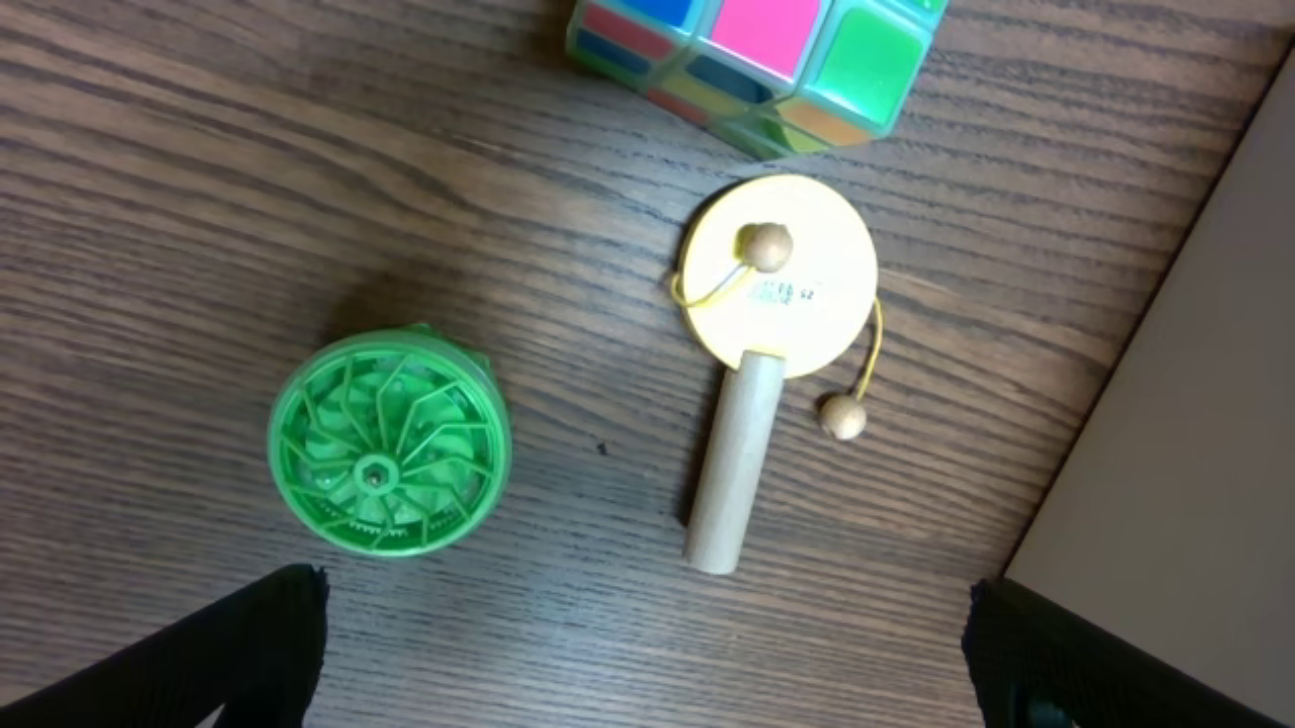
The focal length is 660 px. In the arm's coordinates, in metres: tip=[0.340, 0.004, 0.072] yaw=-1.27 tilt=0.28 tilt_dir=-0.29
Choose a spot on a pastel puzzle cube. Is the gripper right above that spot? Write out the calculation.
Pastel puzzle cube: pixel (784, 71)
Spot straight below the gripper: (598, 425)
Error right in the image: about 0.025 m
Error up in the image: about 0.077 m
Image right, in the arm's axes = (cos(yaw), sin(yaw)) = (cos(-1.27), sin(-1.27)) = (0.296, -0.955)
Image up, in the arm's axes = (-sin(yaw), cos(yaw)) = (0.955, 0.296)
Move = error right * image right + error up * image up = 0.025 * (0.296, -0.955) + 0.077 * (0.955, 0.296) = (0.081, -0.001) m
Goal = tip + move = (0.340, 0.004) + (0.081, -0.001) = (0.421, 0.003) m
Length of the move = sqrt(0.081^2 + (-0.001)^2) = 0.081 m
Lined up (within 0.02 m)? 0.081 >= 0.02, so no
